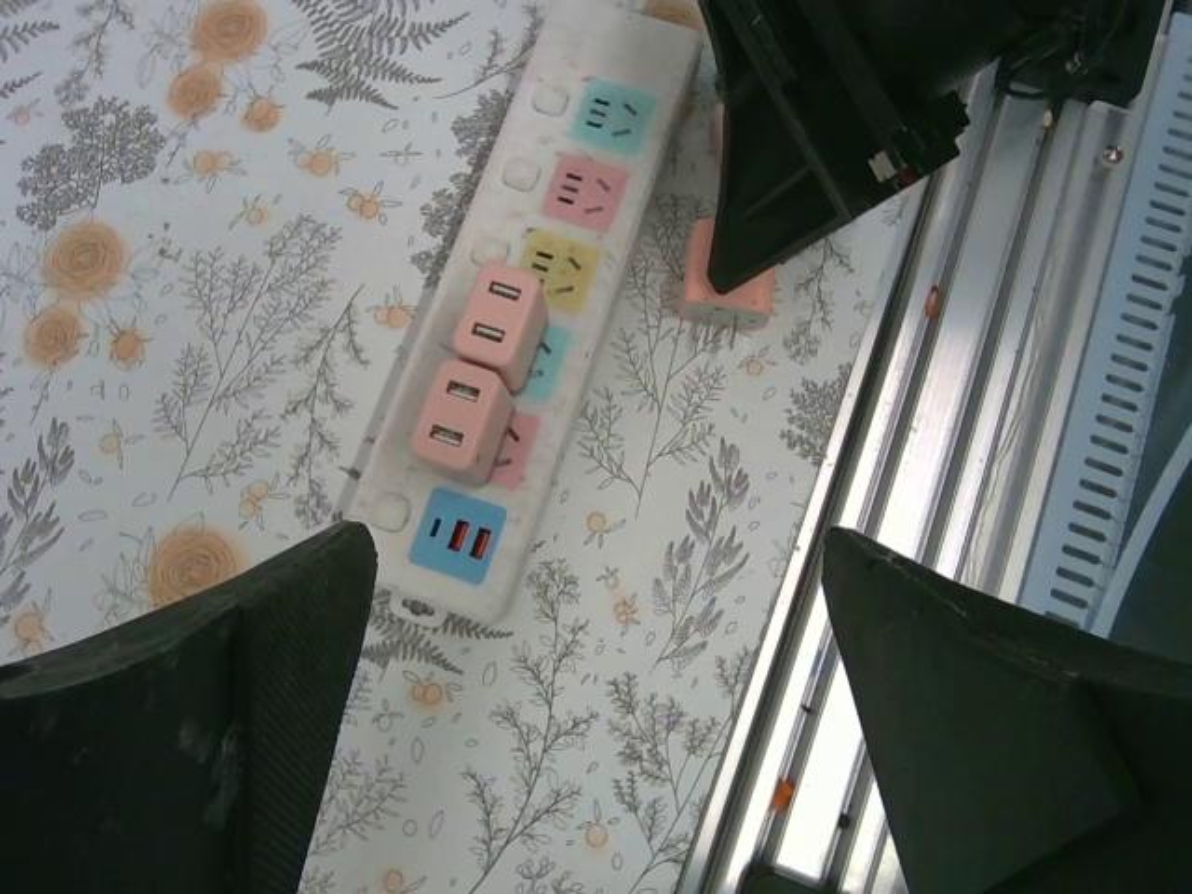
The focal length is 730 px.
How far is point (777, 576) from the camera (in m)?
0.336
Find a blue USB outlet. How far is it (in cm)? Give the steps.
Position in the image: (460, 526)
Edges: (445, 572), (471, 498)
Apparent size = √((471 - 445)² + (572 - 498)²) = 78 px
Real size ≈ 3.3 cm
Depth = focal length × real size / apparent size = 730 × 3.3 / 78 = 30.9 cm
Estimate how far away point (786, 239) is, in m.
0.289
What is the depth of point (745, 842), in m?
0.315
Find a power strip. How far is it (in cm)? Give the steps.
Position in the image: (589, 125)
Edges: (440, 284), (602, 340)
Apparent size = √((602 - 440)² + (340 - 284)²) = 171 px
Real size ≈ 7.8 cm
Depth = focal length × real size / apparent size = 730 × 7.8 / 171 = 33.3 cm
